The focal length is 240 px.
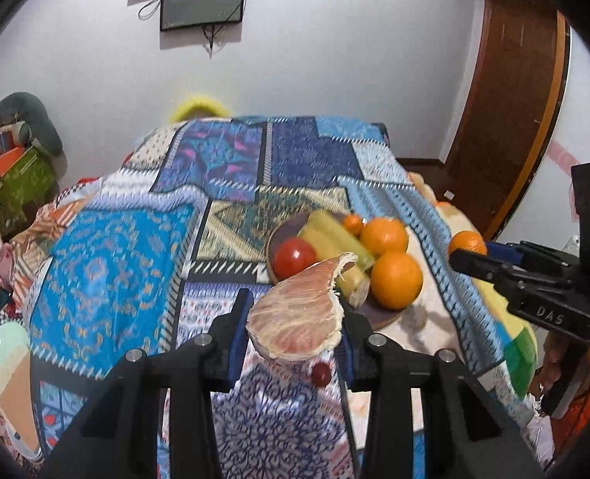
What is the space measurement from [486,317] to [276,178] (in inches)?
17.20

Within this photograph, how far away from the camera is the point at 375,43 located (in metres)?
1.031

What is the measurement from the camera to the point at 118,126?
916mm

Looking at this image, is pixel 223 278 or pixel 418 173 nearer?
pixel 223 278

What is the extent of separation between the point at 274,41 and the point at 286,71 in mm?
197

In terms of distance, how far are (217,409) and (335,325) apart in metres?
0.162

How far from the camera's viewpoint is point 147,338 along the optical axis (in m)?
0.195

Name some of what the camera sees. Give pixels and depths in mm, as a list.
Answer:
- peeled pink pomelo segment (298, 321): 97 mm
- blue patterned patchwork blanket (109, 263): 221 mm

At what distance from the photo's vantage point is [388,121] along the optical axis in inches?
59.22

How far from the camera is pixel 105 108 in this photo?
2.649ft

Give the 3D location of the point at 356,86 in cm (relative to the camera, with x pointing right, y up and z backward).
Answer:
(39.0, 95.9, -123.3)

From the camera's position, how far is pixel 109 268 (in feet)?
0.713

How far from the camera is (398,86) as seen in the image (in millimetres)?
1298

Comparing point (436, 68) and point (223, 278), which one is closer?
point (223, 278)

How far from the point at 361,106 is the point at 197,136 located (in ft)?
4.268

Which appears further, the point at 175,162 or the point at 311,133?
the point at 311,133

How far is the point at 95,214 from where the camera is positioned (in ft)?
0.926

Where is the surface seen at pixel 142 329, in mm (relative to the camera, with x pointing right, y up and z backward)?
(-162, -97, -202)
